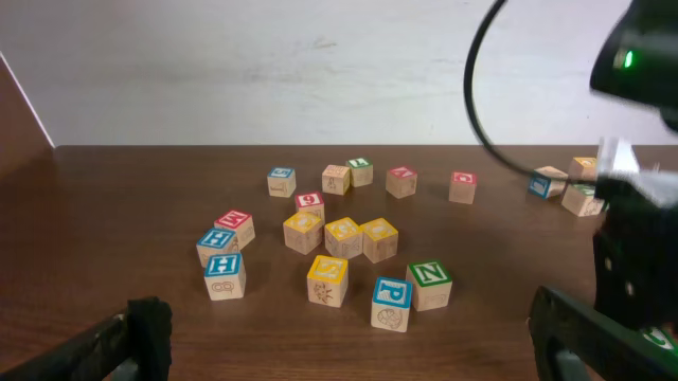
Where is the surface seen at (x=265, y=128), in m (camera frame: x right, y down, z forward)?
(-0.134, -0.113, 0.620)

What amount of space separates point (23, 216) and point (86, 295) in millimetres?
221

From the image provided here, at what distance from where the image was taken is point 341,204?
17.85 inches

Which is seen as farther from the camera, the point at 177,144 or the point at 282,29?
the point at 177,144

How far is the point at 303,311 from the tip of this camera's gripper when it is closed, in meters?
0.223

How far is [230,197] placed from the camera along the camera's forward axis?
1.553 ft

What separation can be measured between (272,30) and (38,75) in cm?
42.6

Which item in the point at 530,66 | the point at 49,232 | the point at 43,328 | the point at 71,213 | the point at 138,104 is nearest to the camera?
the point at 43,328

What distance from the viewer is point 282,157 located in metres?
0.586

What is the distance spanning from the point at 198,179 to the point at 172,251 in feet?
0.557

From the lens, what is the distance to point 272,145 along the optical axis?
0.634 metres

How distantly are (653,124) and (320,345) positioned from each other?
68.3 cm

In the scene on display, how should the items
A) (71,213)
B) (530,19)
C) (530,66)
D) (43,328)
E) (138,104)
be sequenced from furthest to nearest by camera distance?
(138,104) → (530,66) → (530,19) → (71,213) → (43,328)

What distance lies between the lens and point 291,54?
1.815 feet

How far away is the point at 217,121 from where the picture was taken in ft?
2.019

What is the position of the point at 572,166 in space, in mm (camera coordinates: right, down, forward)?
(336, -35, 492)

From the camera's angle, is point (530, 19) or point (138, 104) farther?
point (138, 104)

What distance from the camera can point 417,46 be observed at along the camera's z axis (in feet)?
1.769

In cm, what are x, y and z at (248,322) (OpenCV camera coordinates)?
(-7.8, 11.3, 29.4)

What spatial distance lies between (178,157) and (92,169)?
0.436ft

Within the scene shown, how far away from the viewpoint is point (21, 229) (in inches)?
16.48

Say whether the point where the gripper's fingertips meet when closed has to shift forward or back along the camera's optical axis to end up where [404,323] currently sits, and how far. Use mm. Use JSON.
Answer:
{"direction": "forward", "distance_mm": 184}

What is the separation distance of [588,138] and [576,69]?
0.133m

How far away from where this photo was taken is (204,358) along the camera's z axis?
266mm

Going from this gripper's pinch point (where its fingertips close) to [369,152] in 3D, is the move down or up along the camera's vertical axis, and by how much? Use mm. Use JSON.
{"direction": "up", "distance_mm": 99}

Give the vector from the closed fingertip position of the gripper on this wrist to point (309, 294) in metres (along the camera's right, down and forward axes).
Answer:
(-0.026, 0.060, 0.215)
